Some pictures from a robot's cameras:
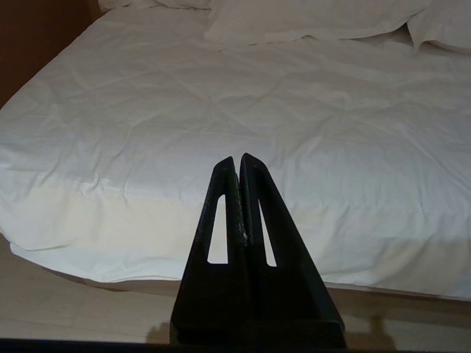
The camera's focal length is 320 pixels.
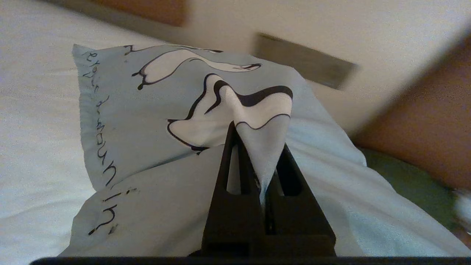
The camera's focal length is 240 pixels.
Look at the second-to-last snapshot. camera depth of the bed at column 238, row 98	74.6 centimetres
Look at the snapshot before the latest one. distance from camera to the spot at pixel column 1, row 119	65.2 centimetres
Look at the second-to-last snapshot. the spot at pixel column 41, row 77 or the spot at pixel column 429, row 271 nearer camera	the spot at pixel column 429, row 271
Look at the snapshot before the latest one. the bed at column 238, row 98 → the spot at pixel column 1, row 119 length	52.1 centimetres
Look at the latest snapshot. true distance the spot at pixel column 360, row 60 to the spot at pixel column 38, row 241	82.7 centimetres
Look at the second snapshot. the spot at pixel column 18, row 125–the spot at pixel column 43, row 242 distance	24.8 centimetres
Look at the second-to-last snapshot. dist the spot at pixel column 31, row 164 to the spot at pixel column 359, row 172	60.7 centimetres
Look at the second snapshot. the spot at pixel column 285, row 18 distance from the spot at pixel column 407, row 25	27.2 centimetres
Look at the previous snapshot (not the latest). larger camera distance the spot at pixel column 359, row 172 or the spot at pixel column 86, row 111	the spot at pixel column 86, row 111
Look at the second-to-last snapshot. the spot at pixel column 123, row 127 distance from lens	64.6 centimetres
